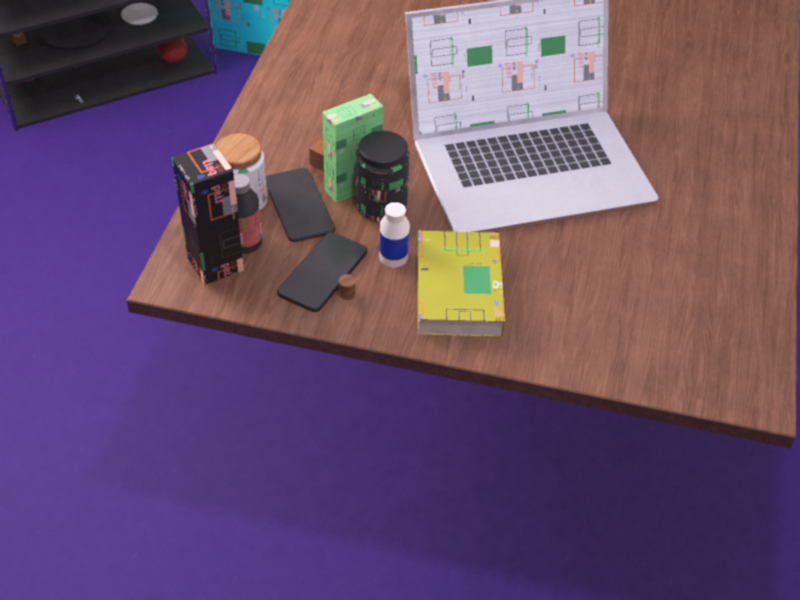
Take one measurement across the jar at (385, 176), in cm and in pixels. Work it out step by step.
Actual size ≈ 8.1 cm
Opposite edges: (356, 176), (408, 176)
Size in the image = 408 − 356 = 52 px
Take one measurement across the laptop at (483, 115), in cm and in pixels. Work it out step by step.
Actual size ≈ 35.2 cm
Opposite edges: (413, 127), (606, 95)
Size in the image = √((606 − 413)² + (127 − 95)²) = 196 px
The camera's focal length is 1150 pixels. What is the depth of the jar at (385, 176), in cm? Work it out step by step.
Distance = focal length × actual size ÷ size in the image = 1150 × 8.1 ÷ 52 = 179.1 cm
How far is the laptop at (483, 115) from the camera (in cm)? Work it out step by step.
Distance = focal length × actual size ÷ size in the image = 1150 × 35.2 ÷ 196 = 206.5 cm
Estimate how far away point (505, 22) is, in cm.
192.4
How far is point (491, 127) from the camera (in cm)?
199.8
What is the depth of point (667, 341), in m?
1.70
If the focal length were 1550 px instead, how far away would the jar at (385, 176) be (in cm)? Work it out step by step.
Distance = focal length × actual size ÷ size in the image = 1550 × 8.1 ÷ 52 = 241.4 cm
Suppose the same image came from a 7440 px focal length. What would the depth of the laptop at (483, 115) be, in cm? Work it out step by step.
Distance = focal length × actual size ÷ size in the image = 7440 × 35.2 ÷ 196 = 1336.2 cm
